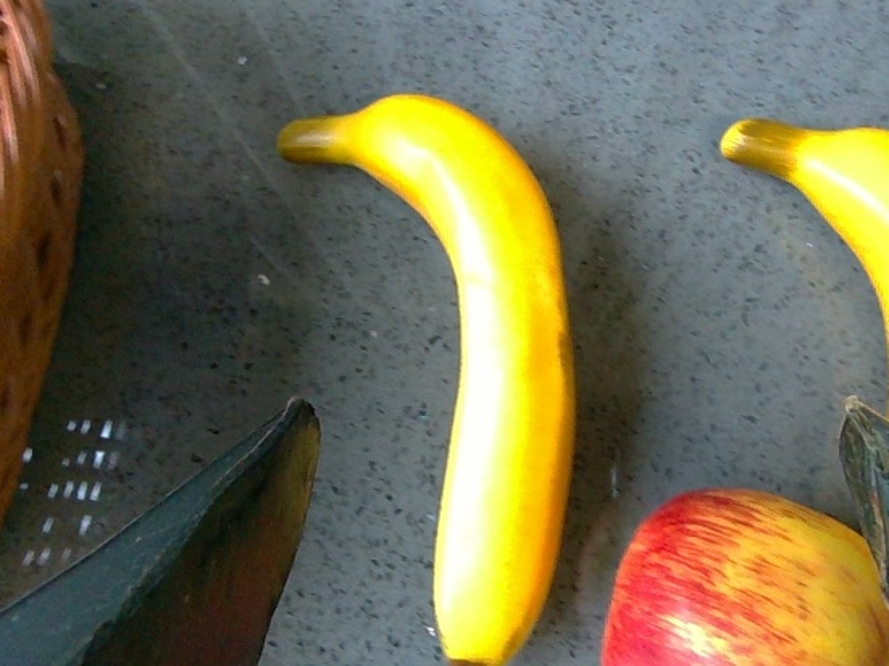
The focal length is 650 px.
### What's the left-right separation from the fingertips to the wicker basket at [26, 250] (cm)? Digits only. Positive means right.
-14

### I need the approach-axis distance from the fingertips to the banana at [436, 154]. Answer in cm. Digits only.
12

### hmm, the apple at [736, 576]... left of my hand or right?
right

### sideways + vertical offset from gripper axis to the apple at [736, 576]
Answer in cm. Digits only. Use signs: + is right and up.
(4, -5)

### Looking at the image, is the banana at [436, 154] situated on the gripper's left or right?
left

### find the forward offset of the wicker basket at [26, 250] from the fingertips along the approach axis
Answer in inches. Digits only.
3

